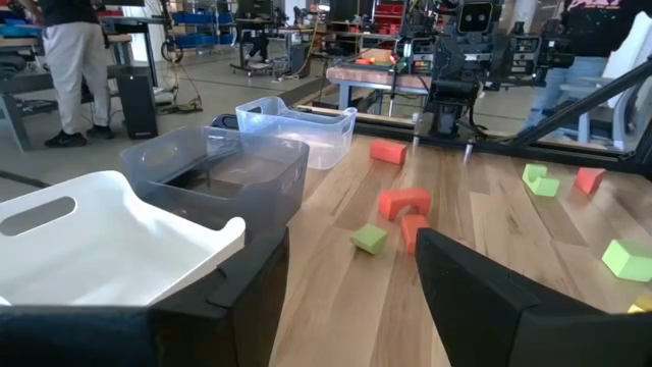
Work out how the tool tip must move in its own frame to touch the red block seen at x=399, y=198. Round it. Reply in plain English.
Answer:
The fingertips will meet the red block seen at x=399, y=198 after a gripper-frame move of 8 cm to the right, 11 cm down and 30 cm forward.
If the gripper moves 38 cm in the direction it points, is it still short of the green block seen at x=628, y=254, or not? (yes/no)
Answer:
No.
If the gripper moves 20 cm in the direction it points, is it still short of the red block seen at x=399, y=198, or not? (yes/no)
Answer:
Yes.
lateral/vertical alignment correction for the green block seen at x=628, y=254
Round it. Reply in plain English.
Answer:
Adjust 31 cm to the right and 13 cm down.
